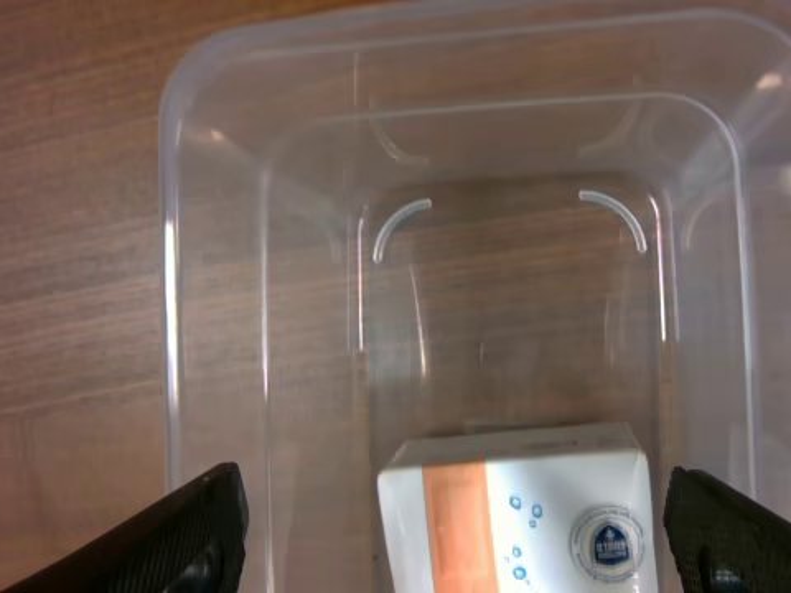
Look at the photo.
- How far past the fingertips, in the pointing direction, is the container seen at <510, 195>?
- Around 12.7 cm to go.
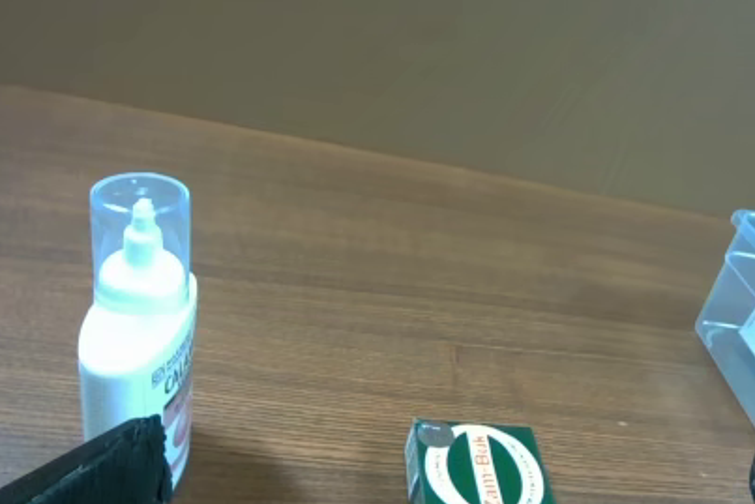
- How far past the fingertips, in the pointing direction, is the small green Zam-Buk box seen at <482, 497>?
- Around 11.2 cm to go.
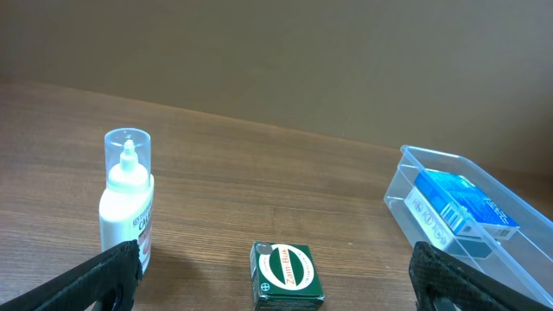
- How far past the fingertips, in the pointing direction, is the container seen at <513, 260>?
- Around 12.2 cm to go.
